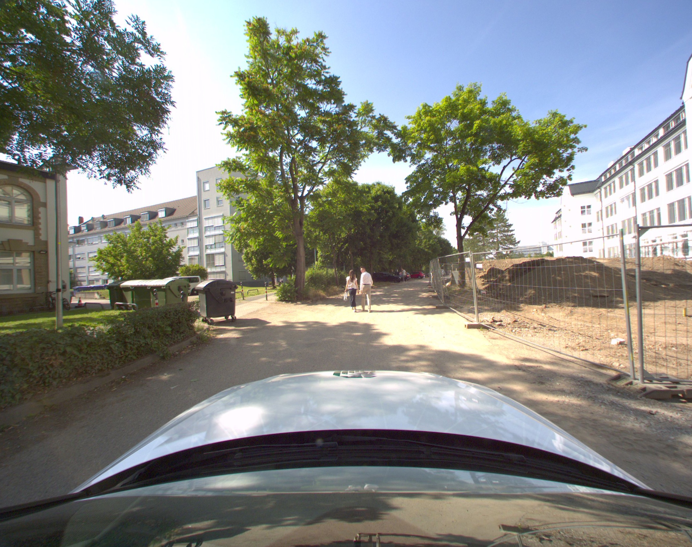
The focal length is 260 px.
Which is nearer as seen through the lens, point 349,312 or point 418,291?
point 349,312

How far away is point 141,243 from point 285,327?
105 ft

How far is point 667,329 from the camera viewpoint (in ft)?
18.6

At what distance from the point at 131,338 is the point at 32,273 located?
17182 mm

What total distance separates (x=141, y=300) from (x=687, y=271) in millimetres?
28889

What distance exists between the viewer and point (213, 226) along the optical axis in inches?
1708

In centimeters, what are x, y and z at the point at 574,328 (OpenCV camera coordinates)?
(537, 133, 620)

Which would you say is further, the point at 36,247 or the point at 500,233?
the point at 500,233

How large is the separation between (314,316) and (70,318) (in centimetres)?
885

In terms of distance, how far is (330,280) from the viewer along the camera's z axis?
2133 cm

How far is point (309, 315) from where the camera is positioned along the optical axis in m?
9.73

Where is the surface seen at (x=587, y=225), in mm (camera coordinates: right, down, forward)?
(52115, -9983, 56951)

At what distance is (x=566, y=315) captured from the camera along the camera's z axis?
297 inches

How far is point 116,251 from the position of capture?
100 ft

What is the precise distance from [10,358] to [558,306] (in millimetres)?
13029

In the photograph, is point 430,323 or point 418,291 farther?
point 418,291

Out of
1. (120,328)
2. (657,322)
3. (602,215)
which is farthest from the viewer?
(602,215)

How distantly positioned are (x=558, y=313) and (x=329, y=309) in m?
7.99

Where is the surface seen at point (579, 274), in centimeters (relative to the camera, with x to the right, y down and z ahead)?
(1061, 11, 1200)

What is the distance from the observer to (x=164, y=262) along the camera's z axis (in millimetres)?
30576

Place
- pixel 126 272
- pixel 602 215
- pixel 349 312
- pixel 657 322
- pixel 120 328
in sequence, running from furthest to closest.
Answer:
1. pixel 602 215
2. pixel 126 272
3. pixel 349 312
4. pixel 657 322
5. pixel 120 328

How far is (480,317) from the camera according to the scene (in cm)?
794

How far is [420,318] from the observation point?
8.31 metres
